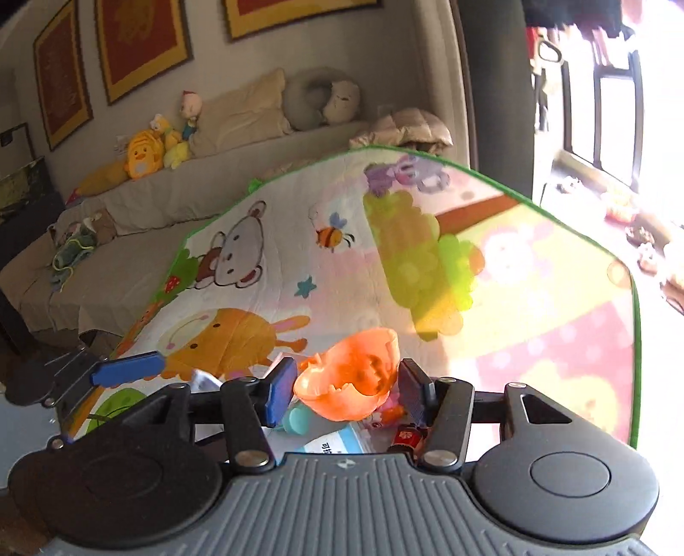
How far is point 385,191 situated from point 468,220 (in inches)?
6.15

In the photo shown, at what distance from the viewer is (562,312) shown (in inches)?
12.86

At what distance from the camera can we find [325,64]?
1087 mm

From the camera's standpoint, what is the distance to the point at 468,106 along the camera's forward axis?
0.68 m

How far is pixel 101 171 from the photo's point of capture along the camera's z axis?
136.8 centimetres

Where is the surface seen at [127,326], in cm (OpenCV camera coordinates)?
(-76.1, 13.1, 91.8)

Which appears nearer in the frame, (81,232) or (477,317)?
(477,317)

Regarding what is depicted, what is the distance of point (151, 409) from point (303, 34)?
4.826 feet

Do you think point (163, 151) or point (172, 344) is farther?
point (163, 151)

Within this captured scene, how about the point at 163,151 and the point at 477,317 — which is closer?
the point at 477,317

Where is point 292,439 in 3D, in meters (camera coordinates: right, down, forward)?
(-0.059, 0.165, 0.321)

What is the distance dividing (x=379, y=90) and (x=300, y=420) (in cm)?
124.7

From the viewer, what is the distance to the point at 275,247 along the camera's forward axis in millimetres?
644

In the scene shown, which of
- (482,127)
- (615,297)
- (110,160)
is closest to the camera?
(615,297)

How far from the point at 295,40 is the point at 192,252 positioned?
1005 millimetres

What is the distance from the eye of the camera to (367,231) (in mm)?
523

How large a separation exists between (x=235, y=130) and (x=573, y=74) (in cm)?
317.1

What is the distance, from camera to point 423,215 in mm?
479

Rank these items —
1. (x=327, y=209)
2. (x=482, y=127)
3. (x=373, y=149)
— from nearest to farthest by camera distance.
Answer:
(x=327, y=209)
(x=373, y=149)
(x=482, y=127)

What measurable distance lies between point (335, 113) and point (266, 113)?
287 millimetres

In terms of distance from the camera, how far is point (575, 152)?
2.55 m

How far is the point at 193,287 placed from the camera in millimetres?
740

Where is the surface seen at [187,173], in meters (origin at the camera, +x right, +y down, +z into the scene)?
(-0.714, -0.519, 1.244)
